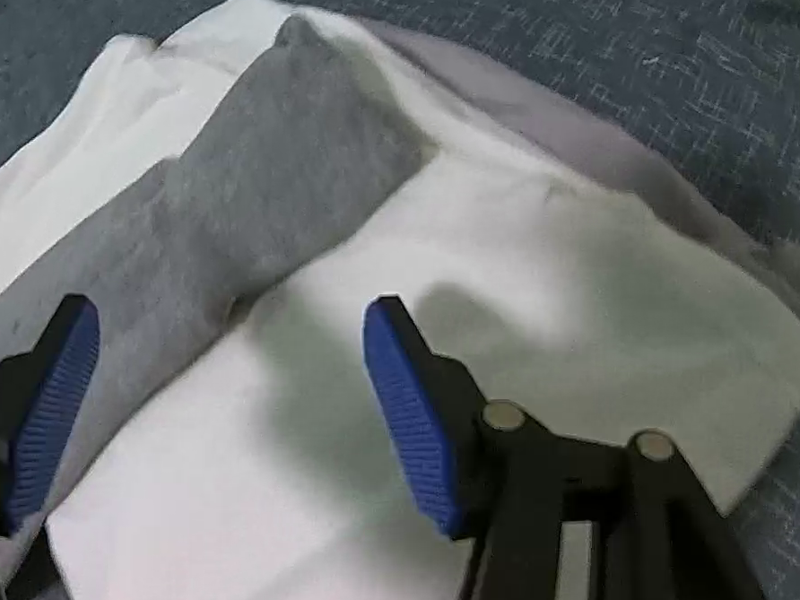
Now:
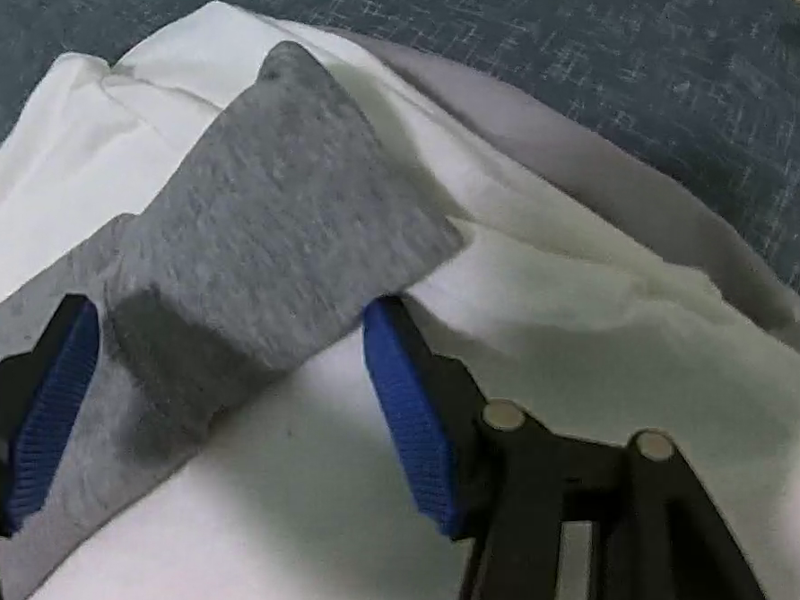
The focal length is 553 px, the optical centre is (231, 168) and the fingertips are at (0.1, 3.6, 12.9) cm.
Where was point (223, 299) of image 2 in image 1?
[244, 208]
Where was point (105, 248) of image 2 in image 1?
[153, 183]
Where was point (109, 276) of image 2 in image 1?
[156, 202]
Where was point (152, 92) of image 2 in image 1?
[190, 64]
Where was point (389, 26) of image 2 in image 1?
[397, 14]
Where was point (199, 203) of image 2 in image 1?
[227, 139]
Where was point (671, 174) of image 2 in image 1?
[638, 136]
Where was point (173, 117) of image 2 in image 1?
[207, 82]
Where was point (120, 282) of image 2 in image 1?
[165, 205]
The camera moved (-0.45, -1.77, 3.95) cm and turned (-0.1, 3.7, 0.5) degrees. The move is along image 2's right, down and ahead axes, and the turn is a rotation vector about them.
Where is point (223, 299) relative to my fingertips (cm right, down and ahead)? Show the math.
Match in image 1: (244, 208)
Lens distortion: small
Corrected for the turn = (244, 208) rotated by (0.1, -3.7, -0.5) degrees = (209, 207)
Disparity in y = 207 − 299 = -92 px
Pixels from centre = 207 − 168 = 39 px
Depth = (focal length × move down − pixels from centre × move ahead) ÷ disparity = (553 × (-1.77) − 39 × 3.95) ÷ (-92) = (-978.81 − 154.05) ÷ (-92) = -1132.86 ÷ (-92) = 12.3 cm
Right of the camera = (x − centre x) × depth ÷ focal length = (223 − 231) × 12.3 ÷ 553 = -0.2 cm
Down from the camera = (y − centre y) × depth ÷ focal length = (299 − 168) × 12.3 ÷ 553 = 2.9 cm
From the fingertips = (right, down, depth) − fingertips = (-0.2, 2.9, 12.3) − (0.1, 3.6, 12.9) = (-0.3, -0.7, -0.6) cm
Is that point where the fingertips would close? yes
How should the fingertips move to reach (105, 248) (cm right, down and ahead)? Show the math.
Match in image 1: (153, 183)
Lens distortion: small
Corrected for the turn = (153, 183) rotated by (0.1, -3.7, -0.5) degrees = (116, 183)
Disparity in y = 183 − 248 = -65 px
Pixels from centre = 183 − 168 = 15 px
Depth = (focal length × move down − pixels from centre × move ahead) ÷ disparity = (553 × (-1.77) − 15 × 3.95) ÷ (-65) = (-978.81 − 59.25) ÷ (-65) = -1038.06 ÷ (-65) = 16.0 cm
Right of the camera = (x − centre x) × depth ÷ focal length = (105 − 231) × 16.0 ÷ 553 = -3.6 cm
Down from the camera = (y − centre y) × depth ÷ focal length = (248 − 168) × 16.0 ÷ 553 = 2.3 cm
From the fingertips = (right, down, depth) − fingertips = (-3.6, 2.3, 16.0) − (0.1, 3.6, 12.9) = (-3.7, -1.3, 3.1) cm
Is that point where the fingertips would close? no
